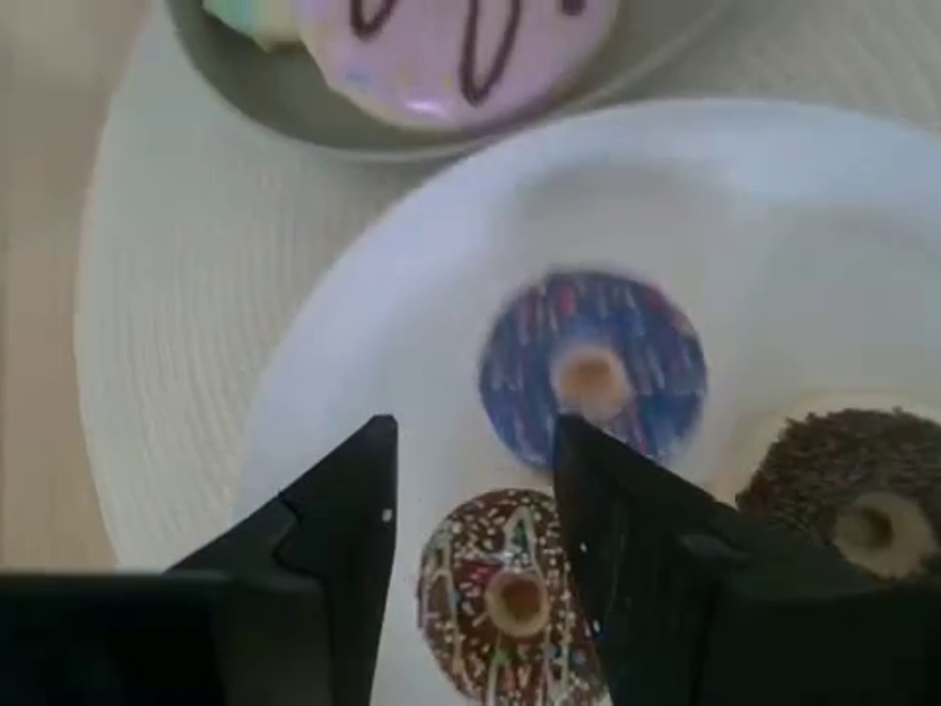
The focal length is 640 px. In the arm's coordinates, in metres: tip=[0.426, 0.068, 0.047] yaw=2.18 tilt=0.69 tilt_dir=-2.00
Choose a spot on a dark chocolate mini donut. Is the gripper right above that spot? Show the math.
Dark chocolate mini donut: at (863, 514)
Where the gripper would land: (528, 464)
Gap right in the image ≈ 0.061 m
Gap up in the image ≈ -0.010 m
Image right, in the arm's axes = (cos(yaw), sin(yaw)) = (cos(2.18), sin(2.18)) = (-0.572, 0.820)
Image up, in the arm's axes = (-sin(yaw), cos(yaw)) = (-0.820, -0.572)
Move = gap right × image right + gap up × image up = 0.061 × (-0.572, 0.820) + (-0.010) × (-0.820, -0.572) = (-0.027, 0.056) m
Goal = tip + move = (0.426, 0.068) + (-0.027, 0.056) = (0.399, 0.124) m
Length of the move = √((-0.027)² + 0.056²) = 0.062 m
Lined up (within 0.02 m)? 0.062 ≥ 0.02, so no
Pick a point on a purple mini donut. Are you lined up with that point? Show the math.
Purple mini donut: at (593, 369)
Where the gripper would land: (528, 464)
Gap right in the image ≈ 0.015 m
Gap up in the image ≈ 0.020 m
Image right, in the arm's axes = (cos(yaw), sin(yaw)) = (cos(2.18), sin(2.18)) = (-0.572, 0.820)
Image up, in the arm's axes = (-sin(yaw), cos(yaw)) = (-0.820, -0.572)
Move = gap right × image right + gap up × image up = 0.015 × (-0.572, 0.820) + 0.020 × (-0.820, -0.572) = (-0.025, 0.001) m
Goal = tip + move = (0.426, 0.068) + (-0.025, 0.001) = (0.401, 0.069) m
Length of the move = √((-0.025)² + 0.001²) = 0.025 m
Lined up (within 0.02 m)? 0.025 ≥ 0.02, so no
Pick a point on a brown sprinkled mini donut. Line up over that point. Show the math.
Brown sprinkled mini donut: at (508, 601)
Where the gripper would land: (528, 464)
Gap right in the image ≈ -0.005 m
Gap up in the image ≈ -0.028 m
Image right, in the arm's axes = (cos(yaw), sin(yaw)) = (cos(2.18), sin(2.18)) = (-0.572, 0.820)
Image up, in the arm's axes = (-sin(yaw), cos(yaw)) = (-0.820, -0.572)
Move = gap right × image right + gap up × image up = -0.005 × (-0.572, 0.820) + (-0.028) × (-0.820, -0.572) = (0.026, 0.012) m
Goal = tip + move = (0.426, 0.068) + (0.026, 0.012) = (0.452, 0.080) m
Length of the move = √(0.026² + 0.012²) = 0.029 m
Lined up before the move (within 0.02 m)? 0.029 ≥ 0.02, so no
